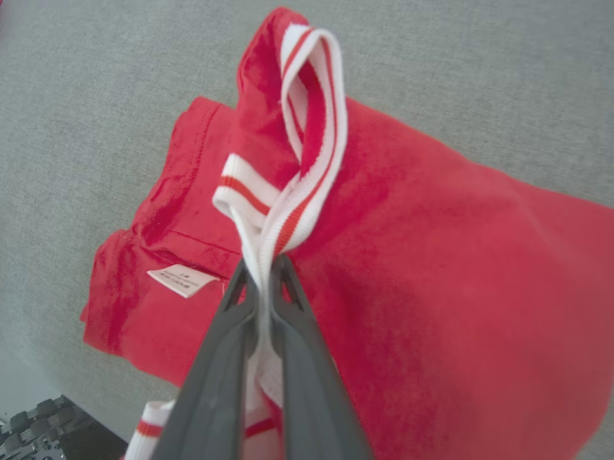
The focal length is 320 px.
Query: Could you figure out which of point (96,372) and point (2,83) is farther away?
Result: point (2,83)
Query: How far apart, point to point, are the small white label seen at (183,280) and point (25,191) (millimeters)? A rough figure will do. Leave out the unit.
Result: 182
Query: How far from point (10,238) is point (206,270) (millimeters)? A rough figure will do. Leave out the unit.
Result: 192
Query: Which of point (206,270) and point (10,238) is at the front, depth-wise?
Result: point (206,270)
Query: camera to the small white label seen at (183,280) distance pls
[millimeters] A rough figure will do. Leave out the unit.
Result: 168
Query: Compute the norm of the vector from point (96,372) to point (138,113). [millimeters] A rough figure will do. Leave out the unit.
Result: 186
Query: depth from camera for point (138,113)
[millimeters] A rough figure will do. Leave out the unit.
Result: 225
